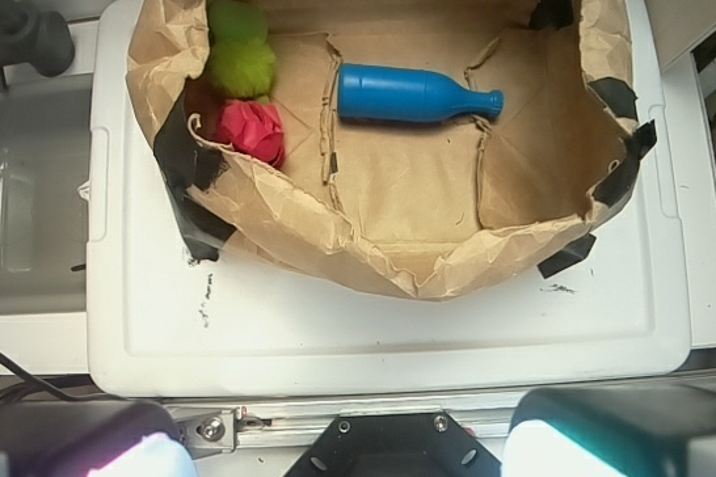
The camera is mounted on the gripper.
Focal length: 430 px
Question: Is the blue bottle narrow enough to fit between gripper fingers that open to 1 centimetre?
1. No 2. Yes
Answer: 1

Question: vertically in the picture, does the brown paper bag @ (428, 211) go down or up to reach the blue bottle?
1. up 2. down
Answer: 1

